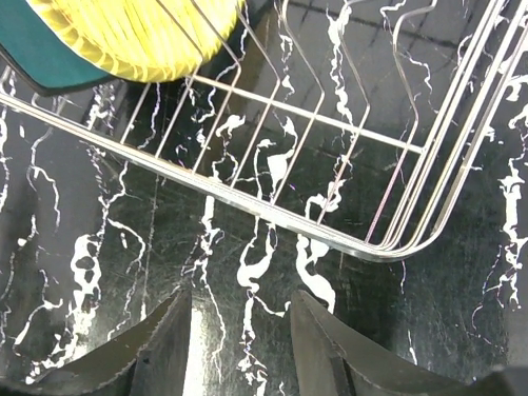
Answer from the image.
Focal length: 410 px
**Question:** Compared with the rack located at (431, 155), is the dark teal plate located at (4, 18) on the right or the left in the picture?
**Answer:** left

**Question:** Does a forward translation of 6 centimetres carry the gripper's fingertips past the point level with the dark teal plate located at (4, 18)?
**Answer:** No

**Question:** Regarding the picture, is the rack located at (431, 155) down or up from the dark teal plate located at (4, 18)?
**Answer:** down

